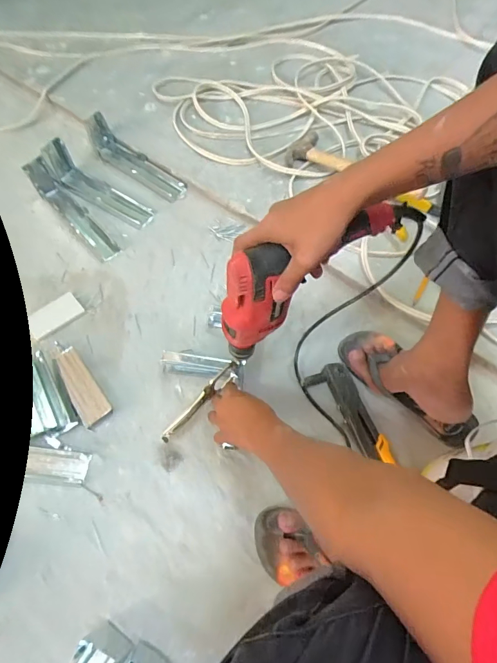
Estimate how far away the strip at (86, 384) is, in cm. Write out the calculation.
Edge pixels: (57, 347), (101, 420)
Real size ~ 14.7 cm
Size in pixels = sqrt((101 - 57)**2 + (420 - 347)**2) = 85 px
Focal length ~ 380 px
Distance from the camera = focal length * real size / size in pixels = 380 * 14.7 / 85 = 65.7 cm
